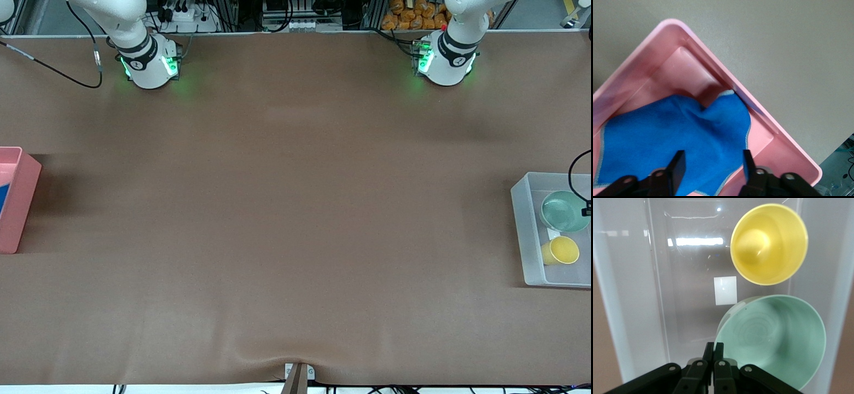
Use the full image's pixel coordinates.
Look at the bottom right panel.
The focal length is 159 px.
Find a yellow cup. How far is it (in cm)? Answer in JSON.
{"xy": [769, 243], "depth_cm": 23.1}
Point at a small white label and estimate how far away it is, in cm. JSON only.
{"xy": [726, 290], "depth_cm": 25.4}
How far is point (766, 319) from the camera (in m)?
0.20
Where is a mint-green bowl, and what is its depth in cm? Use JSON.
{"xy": [776, 336], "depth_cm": 20.2}
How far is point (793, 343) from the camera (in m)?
0.19
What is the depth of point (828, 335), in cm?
28.1
